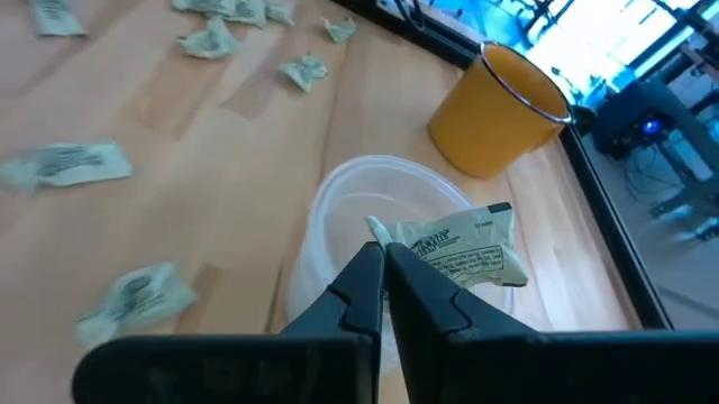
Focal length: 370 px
Q1. The spot at pixel (x=416, y=365) or the spot at pixel (x=242, y=327), which one's closer? Reply in plain English.
A1. Between the spot at pixel (x=242, y=327) and the spot at pixel (x=416, y=365), the one closer to the camera is the spot at pixel (x=416, y=365).

Q2. Depth reading at the spot at pixel (x=85, y=167)? (in cm) Reply in plain English.
A2. Relative to the camera, the spot at pixel (x=85, y=167) sits at a depth of 20.2 centimetres.

Q3. Estimate the camera's range to the spot at pixel (x=590, y=323). (in cm) Reply in plain English.
A3. In camera coordinates, the spot at pixel (x=590, y=323) has a depth of 32.4 centimetres.

Q4. Say how far the spot at pixel (x=590, y=323) is from the spot at pixel (x=354, y=117). (in cm) Reply in plain English.
A4. The spot at pixel (x=354, y=117) lies at a distance from the spot at pixel (x=590, y=323) of about 28.4 centimetres.

Q5. How far are the spot at pixel (x=416, y=365) and the spot at pixel (x=85, y=167) from each other? (in cm) Reply in plain English.
A5. A string stretched from the spot at pixel (x=416, y=365) to the spot at pixel (x=85, y=167) would measure 21.3 centimetres.

